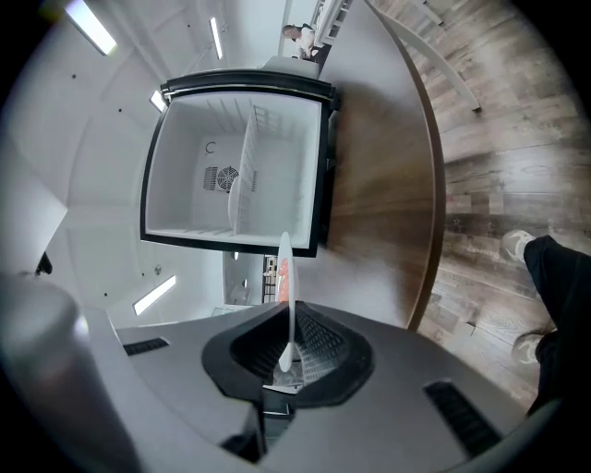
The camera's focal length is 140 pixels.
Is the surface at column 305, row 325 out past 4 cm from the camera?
yes
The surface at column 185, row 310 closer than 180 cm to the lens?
no
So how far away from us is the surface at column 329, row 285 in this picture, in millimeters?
Its depth is about 307 mm.
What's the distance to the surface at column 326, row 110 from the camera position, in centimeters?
28.2 cm or so.
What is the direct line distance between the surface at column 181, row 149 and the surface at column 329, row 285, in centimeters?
I'd say 59.3 cm.
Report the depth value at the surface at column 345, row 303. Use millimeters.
232 mm or so.
